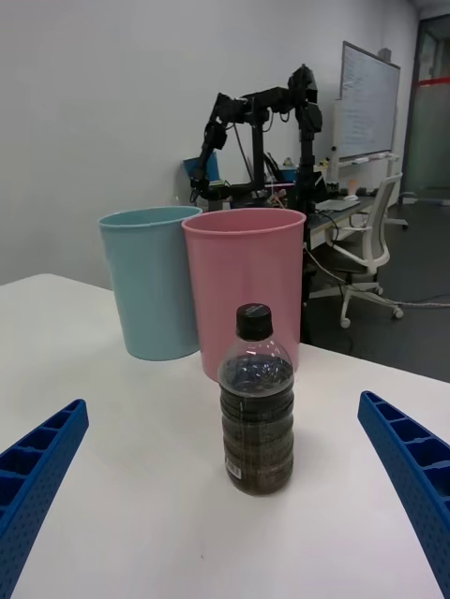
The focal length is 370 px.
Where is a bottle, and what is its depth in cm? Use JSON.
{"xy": [256, 412], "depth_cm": 31.2}
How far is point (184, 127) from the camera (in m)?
2.140
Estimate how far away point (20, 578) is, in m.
0.298
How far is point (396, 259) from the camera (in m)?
3.545
